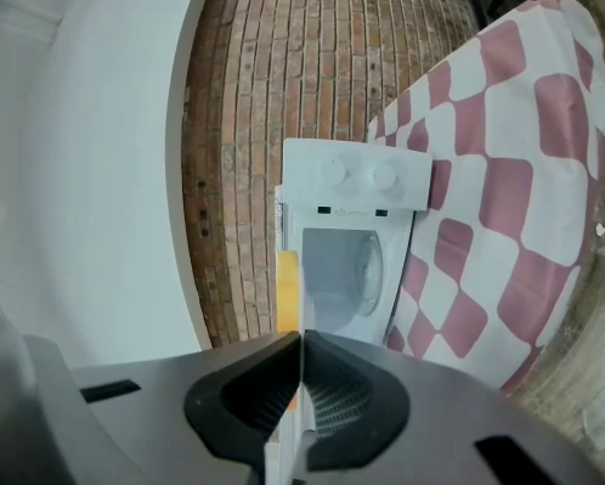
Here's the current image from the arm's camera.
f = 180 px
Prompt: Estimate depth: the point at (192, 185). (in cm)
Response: 64.5 centimetres

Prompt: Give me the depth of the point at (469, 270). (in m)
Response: 0.189 metres

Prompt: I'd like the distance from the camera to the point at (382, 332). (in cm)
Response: 39.0 centimetres

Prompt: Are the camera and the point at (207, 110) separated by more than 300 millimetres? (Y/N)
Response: Y

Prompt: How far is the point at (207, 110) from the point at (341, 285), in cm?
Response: 81.7 centimetres

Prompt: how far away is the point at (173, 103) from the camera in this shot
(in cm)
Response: 45.9 centimetres

